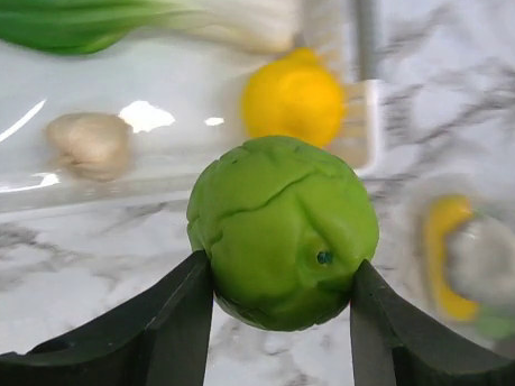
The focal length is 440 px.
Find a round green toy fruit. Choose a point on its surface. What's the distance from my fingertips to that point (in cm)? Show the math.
Where the fingertips would meet: at (279, 269), depth ≈ 14.9 cm
Round green toy fruit: at (284, 220), depth ≈ 12.4 cm
Ahead = object depth - fingertip depth = 12.4 - 14.9 = -2.5 cm
Right of the fingertips ≈ 0.3 cm
Down from the fingertips ≈ -1.7 cm
Distance = √(ahead² + right² + down²) = √((-2.5)² + 0.3² + (-1.7)²) = 3.0 cm
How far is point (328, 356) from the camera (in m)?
0.41
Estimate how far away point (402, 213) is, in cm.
42.2
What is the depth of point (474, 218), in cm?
38.8
